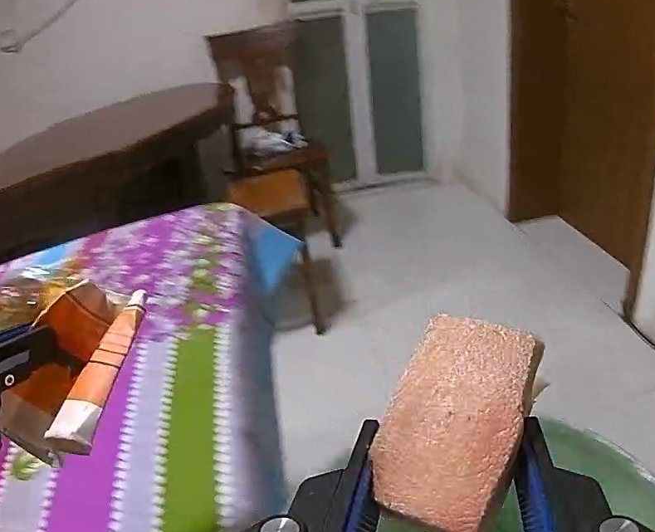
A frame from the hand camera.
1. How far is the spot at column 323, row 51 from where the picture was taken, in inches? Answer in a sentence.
From the viewpoint of this photo, the spot at column 323, row 51 is 93.6 in away.
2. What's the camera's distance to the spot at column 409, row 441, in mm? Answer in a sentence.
The distance between the lens and the spot at column 409, row 441 is 102 mm.
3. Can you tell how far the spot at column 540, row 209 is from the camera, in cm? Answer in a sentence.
The distance between the lens and the spot at column 540, row 209 is 215.7 cm.
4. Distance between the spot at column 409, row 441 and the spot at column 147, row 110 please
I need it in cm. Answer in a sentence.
distance from the spot at column 409, row 441 to the spot at column 147, row 110 is roughly 186.0 cm
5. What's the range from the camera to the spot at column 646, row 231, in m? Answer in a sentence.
Looking through the camera, the spot at column 646, row 231 is about 1.267 m away.
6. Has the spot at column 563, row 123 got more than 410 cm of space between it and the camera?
nope
